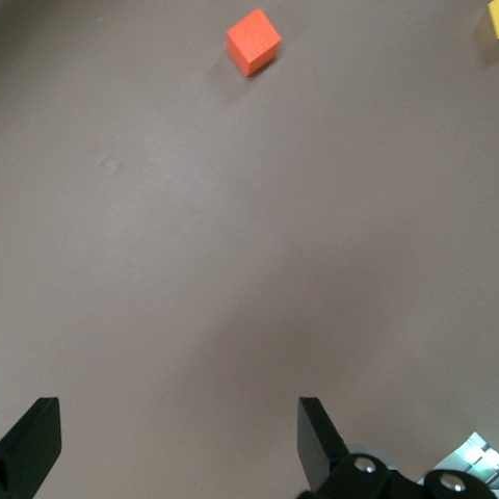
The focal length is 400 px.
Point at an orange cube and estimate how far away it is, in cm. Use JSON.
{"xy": [254, 42], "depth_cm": 49.8}
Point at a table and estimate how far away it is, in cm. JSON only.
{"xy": [177, 427], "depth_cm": 58.3}
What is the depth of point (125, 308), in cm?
57.0
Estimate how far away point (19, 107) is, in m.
0.550
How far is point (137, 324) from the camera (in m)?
0.572
